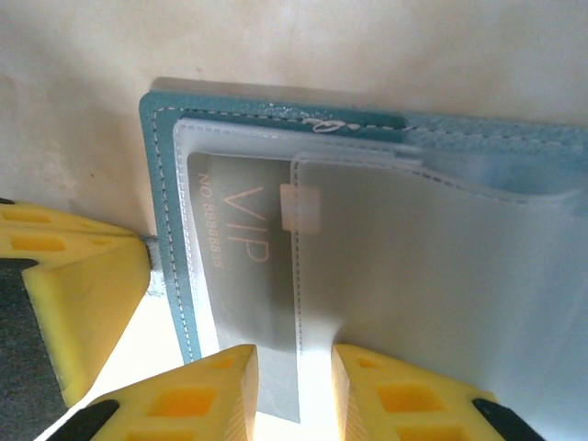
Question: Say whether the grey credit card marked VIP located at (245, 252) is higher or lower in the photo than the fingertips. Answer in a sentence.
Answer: In the photo, the grey credit card marked VIP located at (245, 252) appears higher than the fingertips.

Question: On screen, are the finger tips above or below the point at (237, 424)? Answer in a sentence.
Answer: The finger tips appear above the point at (237, 424) in the picture.

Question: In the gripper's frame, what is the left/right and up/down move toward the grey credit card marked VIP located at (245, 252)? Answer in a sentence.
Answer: To center the grey credit card marked VIP located at (245, 252) on the tool axis, the gripper moves 0.5 inches left and 1.1 inches up.

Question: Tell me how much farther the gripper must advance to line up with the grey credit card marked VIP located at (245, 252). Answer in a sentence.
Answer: The along-axis distance from the fingertips to the grey credit card marked VIP located at (245, 252) works out to 0.2 inches.

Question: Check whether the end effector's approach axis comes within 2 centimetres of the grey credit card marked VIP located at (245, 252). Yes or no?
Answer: no

